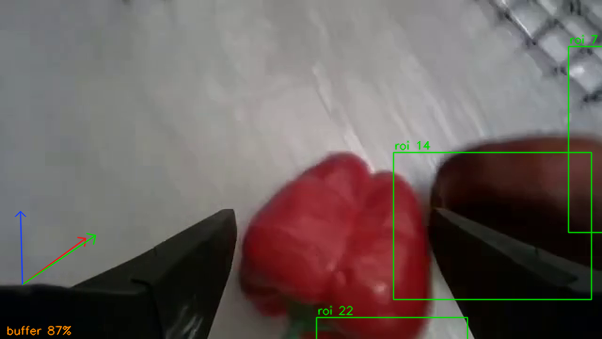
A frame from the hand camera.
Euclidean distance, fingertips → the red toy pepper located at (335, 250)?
Around 0.4 in to the red toy pepper located at (335, 250).
